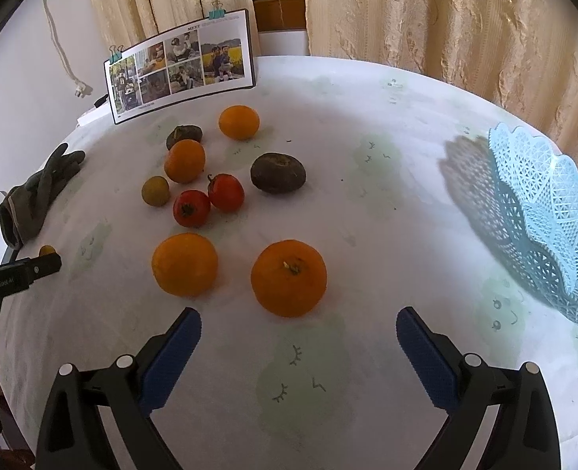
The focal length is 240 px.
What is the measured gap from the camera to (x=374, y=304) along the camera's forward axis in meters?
0.126

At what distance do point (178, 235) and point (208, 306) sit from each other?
0.148 feet

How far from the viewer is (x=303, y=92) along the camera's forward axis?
0.966ft

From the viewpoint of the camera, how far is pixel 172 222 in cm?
17.7

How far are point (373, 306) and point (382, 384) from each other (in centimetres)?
4.4

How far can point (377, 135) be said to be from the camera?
8.60 inches

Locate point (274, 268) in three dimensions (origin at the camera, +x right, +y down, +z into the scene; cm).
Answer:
(-0.6, 1.5, 11.1)

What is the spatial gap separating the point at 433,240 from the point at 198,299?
0.158 metres

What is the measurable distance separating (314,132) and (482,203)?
0.567ft

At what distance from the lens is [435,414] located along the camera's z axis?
0.083m

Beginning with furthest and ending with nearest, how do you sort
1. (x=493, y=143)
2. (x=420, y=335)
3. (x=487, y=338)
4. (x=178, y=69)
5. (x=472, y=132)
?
(x=178, y=69) → (x=472, y=132) → (x=493, y=143) → (x=487, y=338) → (x=420, y=335)

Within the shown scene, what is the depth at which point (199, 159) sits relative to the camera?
192 millimetres

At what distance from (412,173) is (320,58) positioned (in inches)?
11.76

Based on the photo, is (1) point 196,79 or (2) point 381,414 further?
(1) point 196,79

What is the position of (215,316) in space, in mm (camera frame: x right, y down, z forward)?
(-43, 47, 131)

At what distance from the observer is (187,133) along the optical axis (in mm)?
224

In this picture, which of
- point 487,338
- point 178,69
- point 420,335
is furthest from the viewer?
point 178,69

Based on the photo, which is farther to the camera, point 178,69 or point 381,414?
point 178,69

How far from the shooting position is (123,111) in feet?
1.118

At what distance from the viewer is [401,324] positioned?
0.094m

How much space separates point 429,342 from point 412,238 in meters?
0.091

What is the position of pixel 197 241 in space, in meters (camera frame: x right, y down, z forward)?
(-0.051, 0.003, 0.131)

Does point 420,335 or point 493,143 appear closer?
point 420,335
